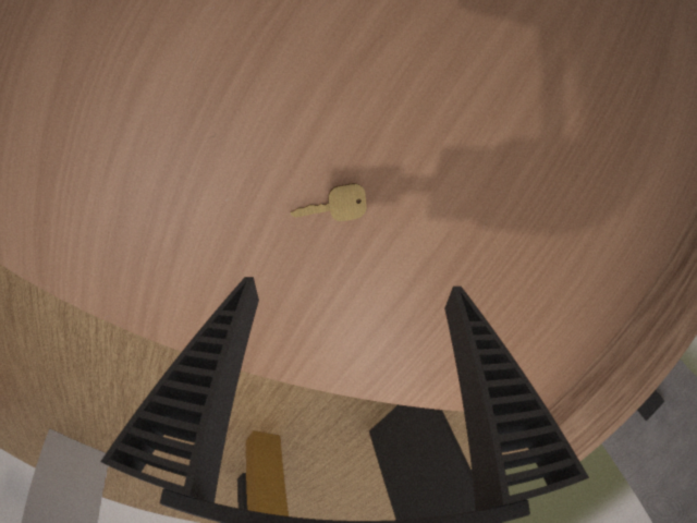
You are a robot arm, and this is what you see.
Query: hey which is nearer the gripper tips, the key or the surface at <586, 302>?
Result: key
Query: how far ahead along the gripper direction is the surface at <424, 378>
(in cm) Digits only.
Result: 8.1
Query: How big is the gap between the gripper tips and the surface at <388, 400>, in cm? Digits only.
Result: 28.5
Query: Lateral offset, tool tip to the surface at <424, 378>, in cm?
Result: right by 9.1
